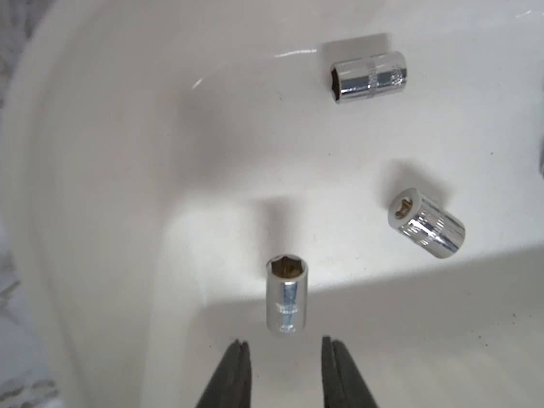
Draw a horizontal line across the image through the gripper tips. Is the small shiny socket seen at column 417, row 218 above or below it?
The small shiny socket seen at column 417, row 218 appears above the gripper tips in the image.

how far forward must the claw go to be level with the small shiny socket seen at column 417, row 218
The small shiny socket seen at column 417, row 218 is 4.4 cm ahead.

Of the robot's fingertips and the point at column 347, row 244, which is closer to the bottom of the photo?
The robot's fingertips are nearer the bottom of the photo than the point at column 347, row 244.

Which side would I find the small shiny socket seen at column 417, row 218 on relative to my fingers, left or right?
Easy: right.

